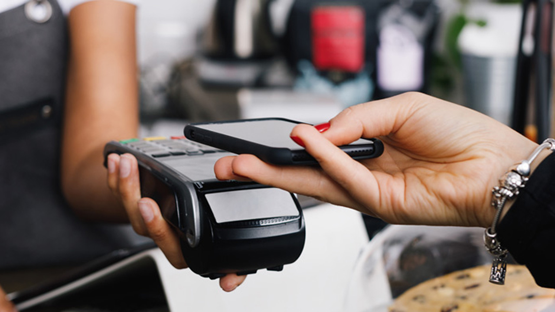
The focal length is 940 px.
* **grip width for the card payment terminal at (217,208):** 8 cm
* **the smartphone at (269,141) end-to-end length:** 13 cm
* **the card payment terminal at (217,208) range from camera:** 62 cm
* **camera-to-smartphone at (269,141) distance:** 62 cm
